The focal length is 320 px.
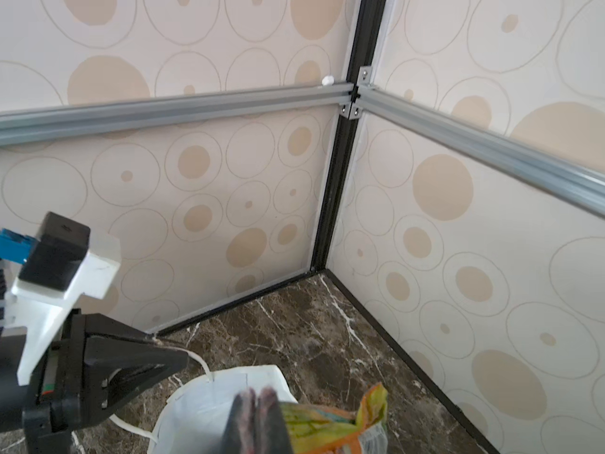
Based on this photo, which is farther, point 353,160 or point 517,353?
point 353,160

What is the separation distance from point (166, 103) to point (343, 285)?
1.876 feet

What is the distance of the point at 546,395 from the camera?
1.730ft

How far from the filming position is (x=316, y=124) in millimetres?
656

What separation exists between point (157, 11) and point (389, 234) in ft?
1.79

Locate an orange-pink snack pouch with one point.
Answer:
(343, 438)

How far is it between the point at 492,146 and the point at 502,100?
0.06m

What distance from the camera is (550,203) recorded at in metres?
0.46

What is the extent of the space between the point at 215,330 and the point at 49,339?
507 millimetres

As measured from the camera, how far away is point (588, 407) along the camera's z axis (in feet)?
1.60

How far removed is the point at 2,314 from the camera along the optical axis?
0.536 ft

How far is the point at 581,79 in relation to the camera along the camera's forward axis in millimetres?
409

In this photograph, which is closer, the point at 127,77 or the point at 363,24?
the point at 127,77

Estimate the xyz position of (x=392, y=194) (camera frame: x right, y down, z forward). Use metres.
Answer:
(0.170, -0.059, 0.658)

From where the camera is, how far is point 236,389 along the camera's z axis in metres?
0.33

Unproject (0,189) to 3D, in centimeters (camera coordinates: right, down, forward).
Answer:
(-41.0, -4.7, 37.5)

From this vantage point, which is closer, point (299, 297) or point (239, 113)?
point (239, 113)

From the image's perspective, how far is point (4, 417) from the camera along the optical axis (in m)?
0.17
